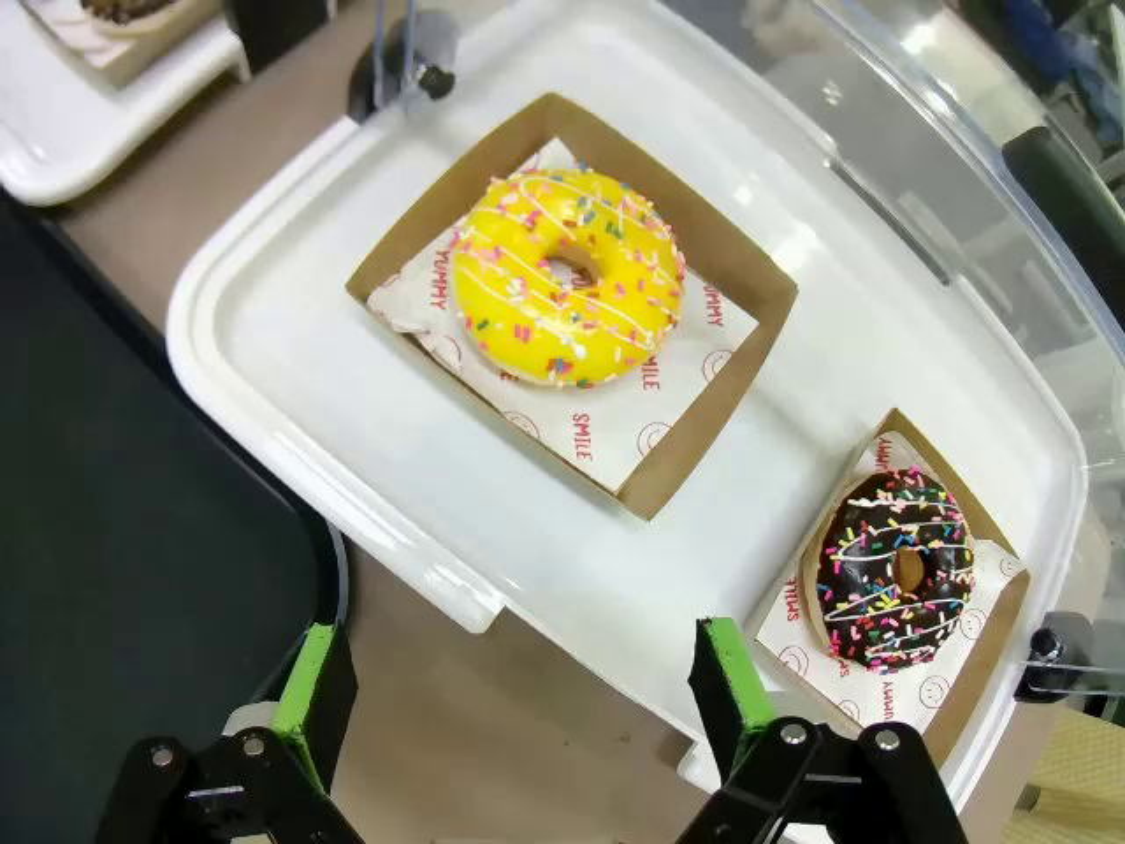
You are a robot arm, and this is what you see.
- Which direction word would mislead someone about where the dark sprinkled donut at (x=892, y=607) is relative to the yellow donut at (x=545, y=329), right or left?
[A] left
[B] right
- A
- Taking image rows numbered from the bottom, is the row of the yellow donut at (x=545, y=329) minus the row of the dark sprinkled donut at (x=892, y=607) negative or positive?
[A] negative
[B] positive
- B
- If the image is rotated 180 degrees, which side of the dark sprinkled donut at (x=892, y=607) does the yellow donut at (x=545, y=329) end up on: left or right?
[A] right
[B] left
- A
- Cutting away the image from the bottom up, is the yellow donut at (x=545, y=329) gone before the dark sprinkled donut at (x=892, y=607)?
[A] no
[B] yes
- A
